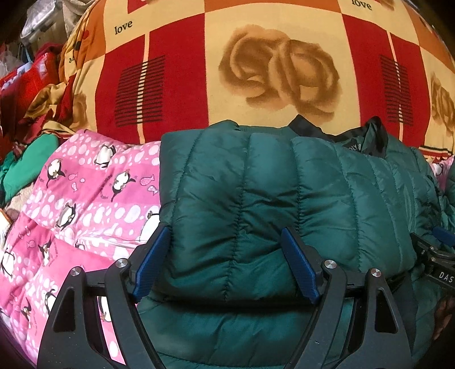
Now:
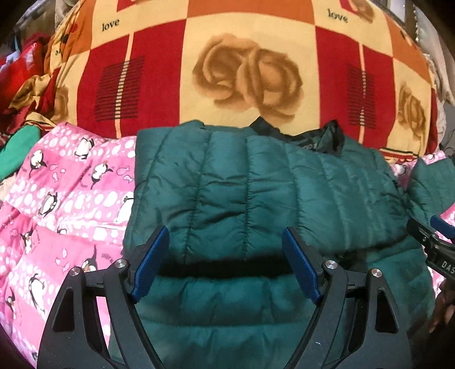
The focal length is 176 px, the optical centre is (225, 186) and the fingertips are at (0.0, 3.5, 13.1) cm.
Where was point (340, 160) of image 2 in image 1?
[387, 164]
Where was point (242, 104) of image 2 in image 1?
[277, 101]
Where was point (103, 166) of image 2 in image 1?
[125, 175]
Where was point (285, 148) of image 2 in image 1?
[335, 150]
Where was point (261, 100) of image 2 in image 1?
[298, 96]
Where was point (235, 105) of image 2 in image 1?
[269, 103]
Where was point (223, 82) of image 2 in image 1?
[254, 78]
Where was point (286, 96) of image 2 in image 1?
[323, 91]
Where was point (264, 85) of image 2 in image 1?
[299, 79]
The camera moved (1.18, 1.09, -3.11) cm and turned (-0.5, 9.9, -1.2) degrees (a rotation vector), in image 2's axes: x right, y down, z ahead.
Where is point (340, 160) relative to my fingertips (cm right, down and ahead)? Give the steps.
In image 1: (387, 164)
Lens distortion: too large to triangulate
Depth ≈ 22.6 cm
Right of the camera ≈ 17.6 cm
Down from the camera ≈ -4.0 cm
Offset = (right, down, depth) − fingertips = (17.6, -4.0, 22.6) − (0.0, 3.5, 13.1) = (17.6, -7.5, 9.5) cm
Between the fingers? no
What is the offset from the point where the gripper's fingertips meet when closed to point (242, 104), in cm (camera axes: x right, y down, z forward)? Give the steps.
In image 1: (277, 101)
Lens distortion: too large to triangulate
Depth ≈ 28.2 cm
Right of the camera ≈ 3.0 cm
Down from the camera ≈ -14.4 cm
Offset = (right, down, depth) − fingertips = (3.0, -14.4, 28.2) − (0.0, 3.5, 13.1) = (3.0, -17.9, 15.1) cm
Between the fingers? no
